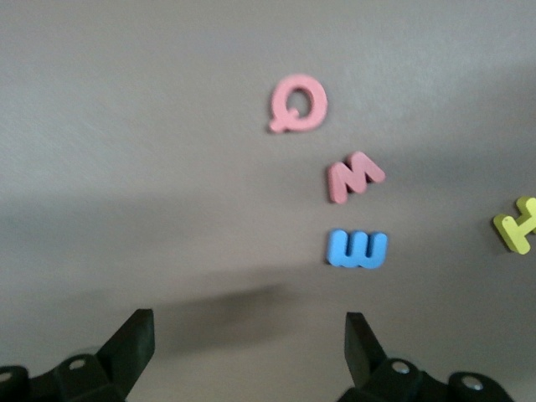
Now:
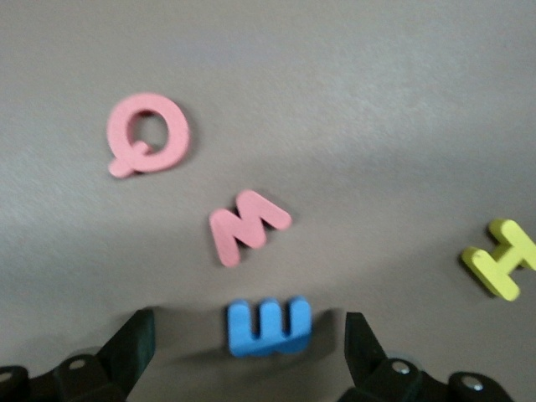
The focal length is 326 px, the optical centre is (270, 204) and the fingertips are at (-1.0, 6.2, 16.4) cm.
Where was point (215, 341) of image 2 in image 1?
[319, 253]
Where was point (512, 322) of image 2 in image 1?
[521, 271]
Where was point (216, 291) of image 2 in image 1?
[325, 220]
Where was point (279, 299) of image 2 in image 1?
[367, 231]
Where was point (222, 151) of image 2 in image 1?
[344, 122]
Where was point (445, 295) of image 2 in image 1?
[477, 246]
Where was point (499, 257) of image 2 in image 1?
[520, 223]
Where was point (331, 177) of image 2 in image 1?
[413, 151]
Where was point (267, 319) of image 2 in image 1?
[357, 243]
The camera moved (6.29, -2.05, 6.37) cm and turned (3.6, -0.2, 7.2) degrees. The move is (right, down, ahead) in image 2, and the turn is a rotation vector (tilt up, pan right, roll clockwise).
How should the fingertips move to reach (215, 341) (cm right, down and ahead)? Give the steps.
Same point in image 1: (319, 253)
Lens distortion: small
Without the rotation = (319, 253) rotated by (-3.6, 0.2, -7.2) degrees = (328, 267)
Parallax in x = 328 - 215 = 113 px
Pixels from centre = 328 - 270 = 58 px
Depth = (focal length * move right - pixels from centre * move ahead) / parallax = (326 * 6.29 - 58 * 6.37) / 113 = (2050.54 - 369.46) / 113 = 1681.08 / 113 = 14.9 cm
Right of the camera = (x - centre x) * depth / focal length = (215 - 270) * 14.9 / 326 = -2.5 cm
Down from the camera = (y - centre y) * depth / focal length = (341 - 204) * 14.9 / 326 = 6.3 cm
From the fingertips = (right, down, depth) - fingertips = (-2.5, 6.3, 14.9) - (-1.0, 6.2, 16.4) = (-1.5, 0.1, -1.5) cm
Would the fingertips close on that exact spot? yes
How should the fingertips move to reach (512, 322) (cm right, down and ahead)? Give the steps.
Same point in image 1: (521, 271)
Lens distortion: small
Without the rotation = (521, 271) rotated by (-3.6, 0.2, -7.2) degrees = (534, 260)
Parallax in y = 260 - 322 = -62 px
Pixels from centre = 260 - 204 = 56 px
Depth = (focal length * move down - pixels from centre * move ahead) / parallax = (326 * (-2.05) - 56 * 6.37) / (-62) = (-668.3 - 356.72) / (-62) = -1025.02 / (-62) = 16.5 cm
Right of the camera ~ 12.4 cm
Down from the camera ~ 6.1 cm
From the fingertips = (right, down, depth) - fingertips = (12.4, 6.1, 16.5) - (-1.0, 6.2, 16.4) = (13.4, -0.1, 0.1) cm
Would the fingertips close on that exact spot? no
